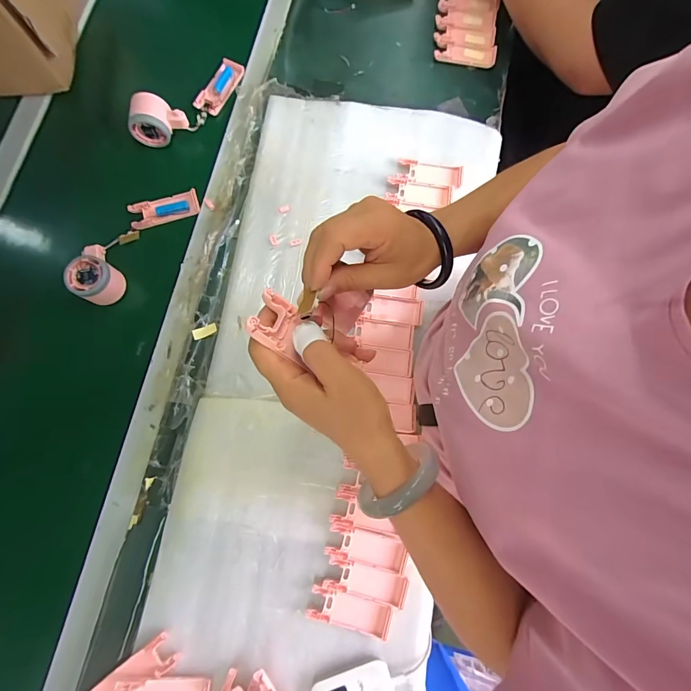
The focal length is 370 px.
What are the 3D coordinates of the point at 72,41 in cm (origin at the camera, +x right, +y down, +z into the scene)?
(-46.2, -51.4, 61.8)

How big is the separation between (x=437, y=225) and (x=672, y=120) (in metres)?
0.15

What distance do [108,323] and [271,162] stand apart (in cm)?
41.3

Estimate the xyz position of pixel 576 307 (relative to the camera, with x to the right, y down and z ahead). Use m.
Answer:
(0.132, -0.022, 0.209)

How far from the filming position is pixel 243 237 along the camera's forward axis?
564mm

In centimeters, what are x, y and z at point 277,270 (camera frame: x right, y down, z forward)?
(-10.2, -11.2, 55.0)

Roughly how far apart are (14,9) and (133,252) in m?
0.34

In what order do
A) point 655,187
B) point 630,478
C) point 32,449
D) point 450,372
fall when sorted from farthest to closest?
point 32,449, point 450,372, point 655,187, point 630,478

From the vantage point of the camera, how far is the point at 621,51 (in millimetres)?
516

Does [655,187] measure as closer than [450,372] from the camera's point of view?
Yes

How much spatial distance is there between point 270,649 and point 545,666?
1.223ft

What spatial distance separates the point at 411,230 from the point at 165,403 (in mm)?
418

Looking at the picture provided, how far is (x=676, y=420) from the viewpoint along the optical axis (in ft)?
0.51

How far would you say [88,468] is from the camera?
63.9cm

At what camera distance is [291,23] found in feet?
2.09

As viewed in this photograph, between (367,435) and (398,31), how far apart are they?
743 mm

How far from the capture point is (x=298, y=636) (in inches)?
17.90

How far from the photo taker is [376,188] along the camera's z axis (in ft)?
1.93

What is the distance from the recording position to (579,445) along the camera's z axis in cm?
18.7

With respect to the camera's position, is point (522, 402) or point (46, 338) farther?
point (46, 338)

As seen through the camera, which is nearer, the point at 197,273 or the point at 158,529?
the point at 158,529

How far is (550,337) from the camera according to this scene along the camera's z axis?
0.21m

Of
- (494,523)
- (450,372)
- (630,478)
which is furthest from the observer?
(450,372)
